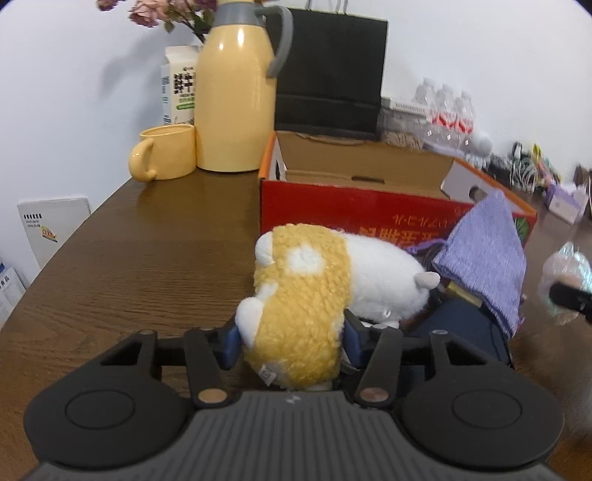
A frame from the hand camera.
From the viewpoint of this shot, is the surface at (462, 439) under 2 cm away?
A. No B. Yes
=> A.
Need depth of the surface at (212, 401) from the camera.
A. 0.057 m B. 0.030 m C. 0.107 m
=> A.
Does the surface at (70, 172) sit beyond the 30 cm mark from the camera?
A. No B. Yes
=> B.
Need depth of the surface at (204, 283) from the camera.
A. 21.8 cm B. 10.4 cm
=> A.
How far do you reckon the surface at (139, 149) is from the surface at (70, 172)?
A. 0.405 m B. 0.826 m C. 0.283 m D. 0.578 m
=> D.
